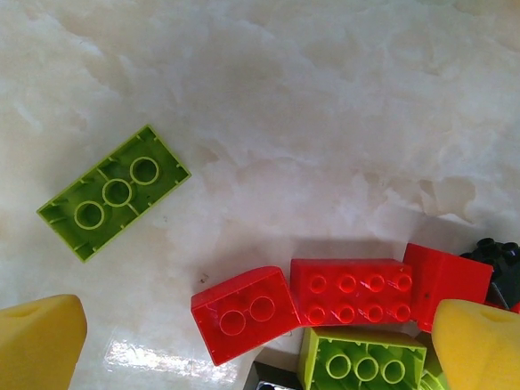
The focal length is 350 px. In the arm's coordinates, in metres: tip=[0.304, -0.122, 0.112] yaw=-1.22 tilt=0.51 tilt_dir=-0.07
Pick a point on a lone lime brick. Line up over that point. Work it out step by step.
Lone lime brick: pixel (115, 191)
Where the gripper would land: (218, 251)
Gap right in the picture ≈ -0.050 m
Gap up in the picture ≈ 0.032 m
Picture right, in the arm's axes = (cos(yaw), sin(yaw)) = (cos(-1.22), sin(-1.22)) = (0.344, -0.939)
Picture up, in the arm's axes = (-sin(yaw), cos(yaw)) = (0.939, 0.344)
Move = gap right · picture right + gap up · picture up = -0.050 · (0.344, -0.939) + 0.032 · (0.939, 0.344) = (0.013, 0.058) m
New position = tip + move = (0.304, -0.122) + (0.013, 0.058) = (0.317, -0.064) m
Distance to move = √(0.013² + 0.058²) = 0.059 m
Lined up before the move (within 0.02 m)? 0.059 ≥ 0.02, so no
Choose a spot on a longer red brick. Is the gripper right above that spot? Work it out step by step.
Longer red brick: pixel (351, 293)
Where the gripper would land: (218, 251)
Gap right in the picture ≈ 0.066 m
Gap up in the picture ≈ -0.020 m
Picture right, in the arm's axes = (cos(yaw), sin(yaw)) = (cos(-1.22), sin(-1.22)) = (0.344, -0.939)
Picture up, in the arm's axes = (-sin(yaw), cos(yaw)) = (0.939, 0.344)
Move = gap right · picture right + gap up · picture up = 0.066 · (0.344, -0.939) + (-0.020) · (0.939, 0.344) = (0.004, -0.069) m
New position = tip + move = (0.304, -0.122) + (0.004, -0.069) = (0.308, -0.191) m
Distance to move = √(0.004² + (-0.069)²) = 0.069 m
Lined up (within 0.02 m)? 0.069 ≥ 0.02, so no
